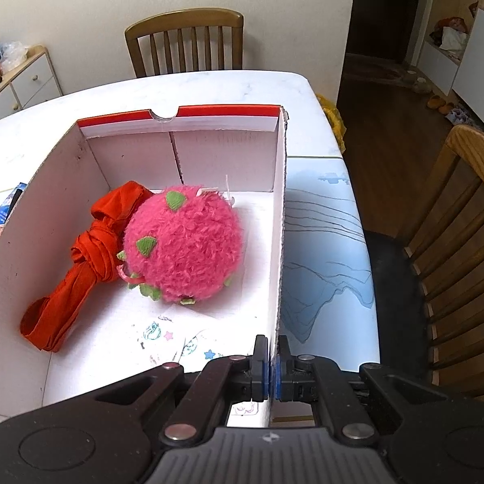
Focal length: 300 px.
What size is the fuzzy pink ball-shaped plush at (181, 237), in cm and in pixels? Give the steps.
Real size: about 8.6 cm
Opposite edges: (180, 185), (184, 300)
Size in the image = sqrt((184 - 180)^2 + (300 - 185)^2) = 115 px
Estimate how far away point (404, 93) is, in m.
1.931
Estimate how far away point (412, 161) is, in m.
1.475
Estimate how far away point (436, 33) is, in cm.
172.6
